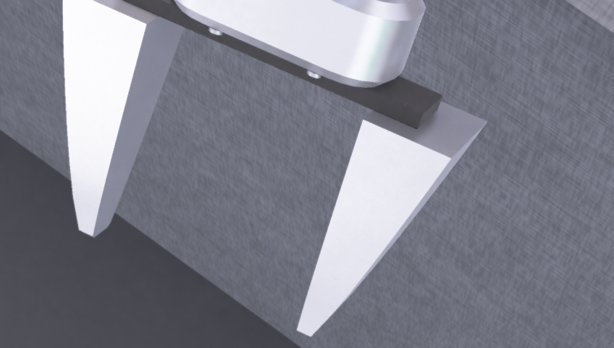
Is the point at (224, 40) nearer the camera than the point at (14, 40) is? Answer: Yes.
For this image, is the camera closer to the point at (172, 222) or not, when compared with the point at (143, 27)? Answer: No.
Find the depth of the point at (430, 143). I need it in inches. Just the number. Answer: 30.0
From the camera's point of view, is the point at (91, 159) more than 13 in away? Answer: Yes.
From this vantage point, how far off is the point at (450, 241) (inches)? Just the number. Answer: 46.4
